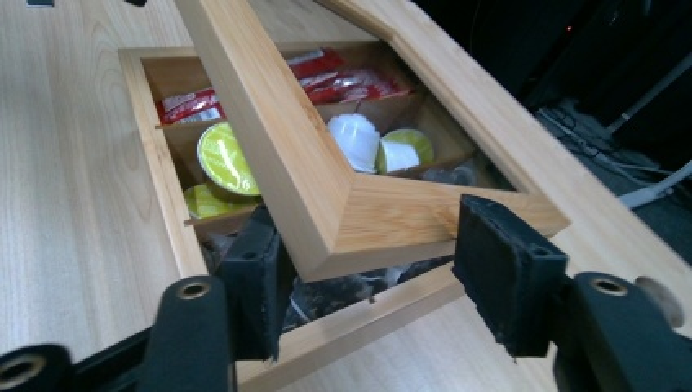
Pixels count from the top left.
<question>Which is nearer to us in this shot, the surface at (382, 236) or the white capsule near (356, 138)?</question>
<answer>The surface at (382, 236)</answer>
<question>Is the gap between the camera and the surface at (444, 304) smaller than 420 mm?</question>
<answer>Yes</answer>
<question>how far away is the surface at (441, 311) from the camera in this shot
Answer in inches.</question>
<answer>About 10.4 in</answer>
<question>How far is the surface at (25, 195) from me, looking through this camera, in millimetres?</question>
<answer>About 236 mm</answer>
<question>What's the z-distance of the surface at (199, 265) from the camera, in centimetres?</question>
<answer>About 16.2 cm</answer>
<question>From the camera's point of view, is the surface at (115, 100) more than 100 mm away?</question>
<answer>Yes</answer>
